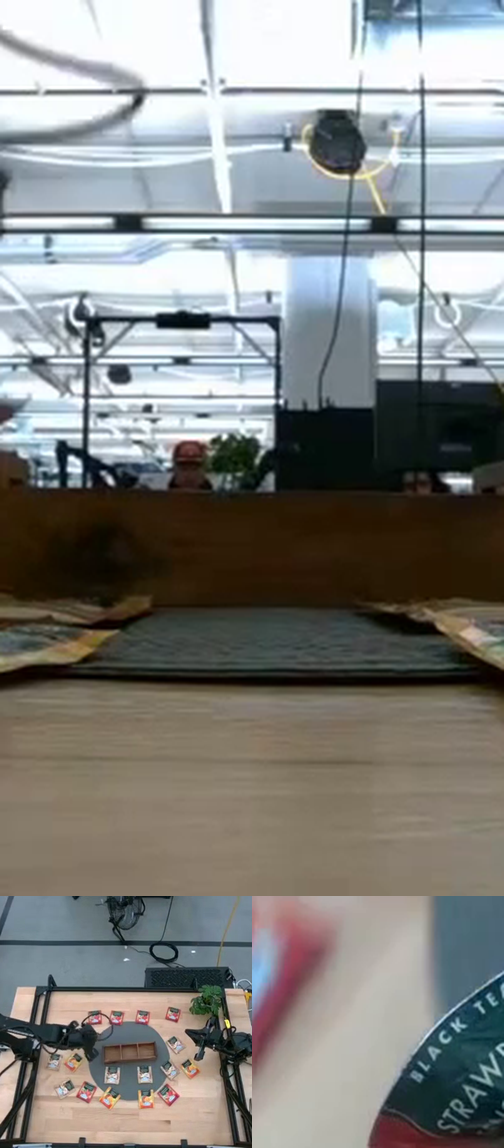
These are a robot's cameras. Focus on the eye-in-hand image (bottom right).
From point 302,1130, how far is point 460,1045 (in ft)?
0.41

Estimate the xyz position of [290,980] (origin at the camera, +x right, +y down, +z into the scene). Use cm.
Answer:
(-3.3, -1.6, 23.0)

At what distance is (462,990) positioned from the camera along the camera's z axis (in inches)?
8.19

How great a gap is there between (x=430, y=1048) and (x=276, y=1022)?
138 millimetres

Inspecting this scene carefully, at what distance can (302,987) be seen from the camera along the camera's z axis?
0.746 ft

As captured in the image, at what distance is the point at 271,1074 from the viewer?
0.22 m

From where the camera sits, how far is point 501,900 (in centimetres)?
21.6

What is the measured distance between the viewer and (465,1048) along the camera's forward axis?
3.68 inches

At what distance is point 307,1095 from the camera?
0.21 metres

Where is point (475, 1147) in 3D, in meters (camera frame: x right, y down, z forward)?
(0.017, 0.022, 0.095)

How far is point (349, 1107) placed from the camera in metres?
0.21

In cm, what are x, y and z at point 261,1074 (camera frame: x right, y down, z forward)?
(-4.2, 2.0, 22.0)

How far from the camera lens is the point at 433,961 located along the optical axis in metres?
0.22

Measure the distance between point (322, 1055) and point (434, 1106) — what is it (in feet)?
0.41

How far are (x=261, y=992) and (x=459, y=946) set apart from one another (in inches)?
3.13

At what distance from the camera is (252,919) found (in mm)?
245
